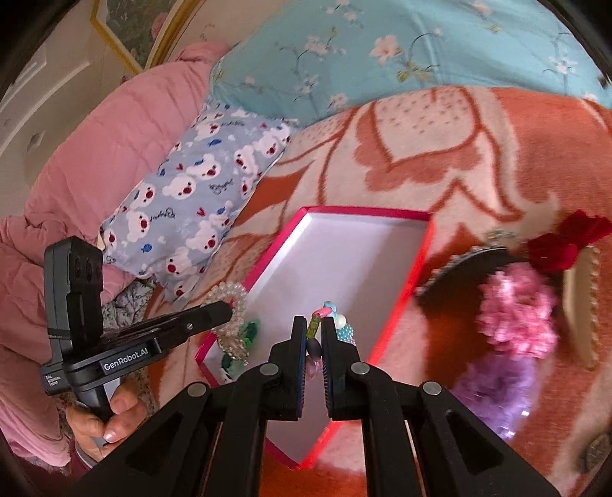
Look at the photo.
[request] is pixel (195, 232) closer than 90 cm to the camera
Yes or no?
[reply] Yes.
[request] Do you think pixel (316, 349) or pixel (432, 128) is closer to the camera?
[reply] pixel (316, 349)
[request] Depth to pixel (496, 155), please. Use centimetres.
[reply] 23.9
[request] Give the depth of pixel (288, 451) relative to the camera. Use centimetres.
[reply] 16.5
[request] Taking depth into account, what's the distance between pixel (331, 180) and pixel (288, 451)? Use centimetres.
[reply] 41.0
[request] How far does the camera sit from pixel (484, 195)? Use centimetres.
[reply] 23.4
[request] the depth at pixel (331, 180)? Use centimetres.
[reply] 41.0
